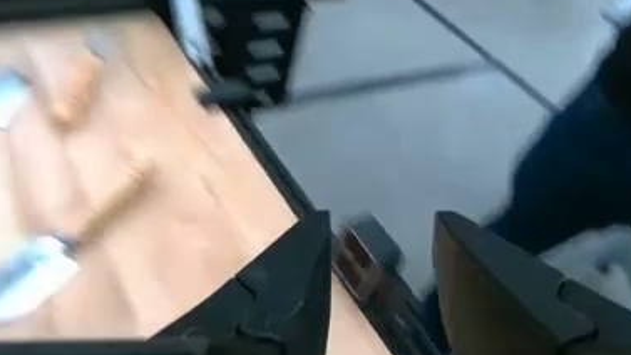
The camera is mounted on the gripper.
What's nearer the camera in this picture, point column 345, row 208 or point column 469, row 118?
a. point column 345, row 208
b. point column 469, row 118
a
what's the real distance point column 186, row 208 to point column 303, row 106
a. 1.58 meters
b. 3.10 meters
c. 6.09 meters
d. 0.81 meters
a
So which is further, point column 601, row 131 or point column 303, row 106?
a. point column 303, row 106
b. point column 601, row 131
a
